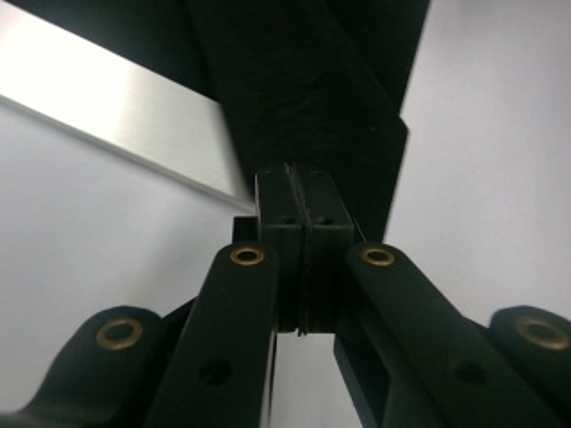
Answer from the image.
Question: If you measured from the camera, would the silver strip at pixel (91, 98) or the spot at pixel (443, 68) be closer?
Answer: silver strip at pixel (91, 98)

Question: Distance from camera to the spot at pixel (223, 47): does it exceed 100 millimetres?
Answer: yes

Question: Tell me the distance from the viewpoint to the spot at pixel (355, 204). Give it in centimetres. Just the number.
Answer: 13.5

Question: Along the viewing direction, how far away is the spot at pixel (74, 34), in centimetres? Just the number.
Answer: 12.5

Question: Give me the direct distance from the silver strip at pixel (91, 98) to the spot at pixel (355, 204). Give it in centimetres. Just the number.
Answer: 9.4

